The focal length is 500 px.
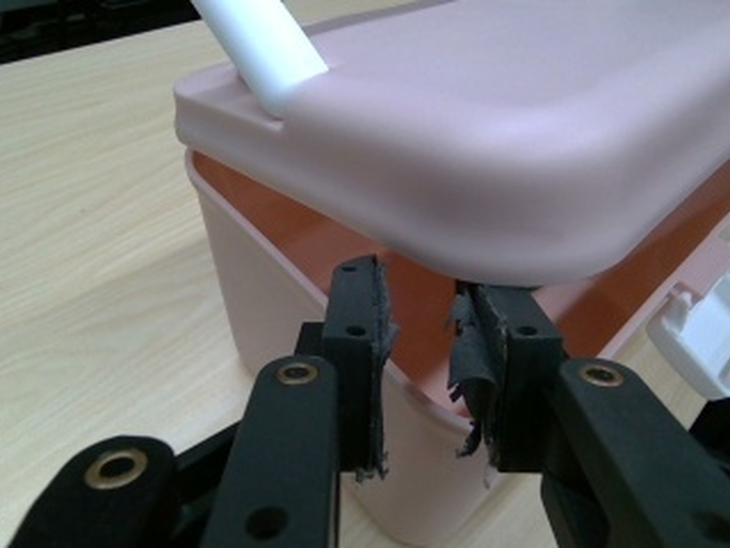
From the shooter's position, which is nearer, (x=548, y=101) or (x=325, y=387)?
(x=325, y=387)

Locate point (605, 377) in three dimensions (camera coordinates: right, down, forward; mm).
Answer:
(35, 15, 70)

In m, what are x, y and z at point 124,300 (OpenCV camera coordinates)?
(-0.140, 0.015, 0.292)

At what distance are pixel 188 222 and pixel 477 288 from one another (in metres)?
0.287

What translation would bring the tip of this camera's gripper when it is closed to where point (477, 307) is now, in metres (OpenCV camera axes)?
(0.009, -0.001, -0.021)

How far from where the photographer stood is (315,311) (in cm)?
14.0

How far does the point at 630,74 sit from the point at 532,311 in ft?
0.193

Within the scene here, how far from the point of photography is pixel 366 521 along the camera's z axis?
217mm

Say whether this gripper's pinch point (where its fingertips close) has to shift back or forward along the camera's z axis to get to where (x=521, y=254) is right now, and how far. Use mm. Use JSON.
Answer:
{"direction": "back", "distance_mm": 25}

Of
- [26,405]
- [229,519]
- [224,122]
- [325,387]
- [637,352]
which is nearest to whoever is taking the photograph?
[229,519]

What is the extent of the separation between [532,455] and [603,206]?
0.044 m

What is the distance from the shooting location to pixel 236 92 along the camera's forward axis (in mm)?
161

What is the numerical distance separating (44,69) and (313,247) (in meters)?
0.384

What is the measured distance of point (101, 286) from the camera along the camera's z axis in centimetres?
29.7

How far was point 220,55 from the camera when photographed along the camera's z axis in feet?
1.679

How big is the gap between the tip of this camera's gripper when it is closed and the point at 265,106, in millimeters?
67

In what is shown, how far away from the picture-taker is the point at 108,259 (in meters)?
0.313

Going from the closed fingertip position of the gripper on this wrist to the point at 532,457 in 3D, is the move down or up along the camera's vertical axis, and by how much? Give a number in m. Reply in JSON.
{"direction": "down", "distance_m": 0.022}

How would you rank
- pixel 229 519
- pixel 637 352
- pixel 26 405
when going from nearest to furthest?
pixel 229 519, pixel 26 405, pixel 637 352

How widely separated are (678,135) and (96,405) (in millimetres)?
264

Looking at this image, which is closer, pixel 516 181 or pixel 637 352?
pixel 516 181

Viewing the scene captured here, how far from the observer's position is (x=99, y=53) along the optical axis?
1.634 feet

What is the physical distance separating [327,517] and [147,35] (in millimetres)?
603

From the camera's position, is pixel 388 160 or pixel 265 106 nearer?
pixel 388 160

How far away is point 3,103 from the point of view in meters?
0.425

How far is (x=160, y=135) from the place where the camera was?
0.408 metres

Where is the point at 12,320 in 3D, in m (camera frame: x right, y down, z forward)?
(-0.195, 0.026, 0.277)
